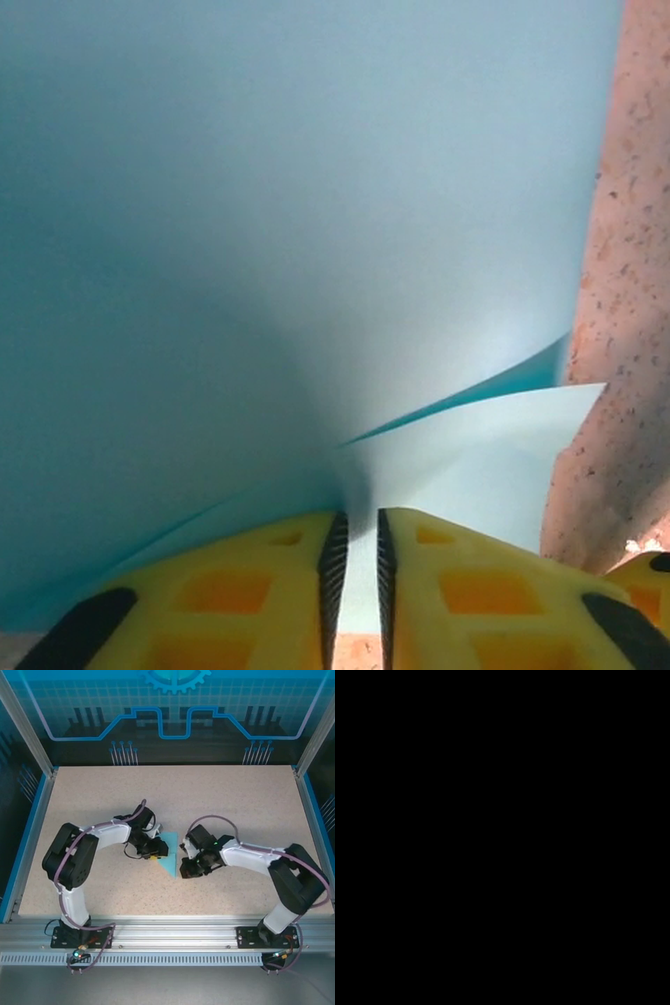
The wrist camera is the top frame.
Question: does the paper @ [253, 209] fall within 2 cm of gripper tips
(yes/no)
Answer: no

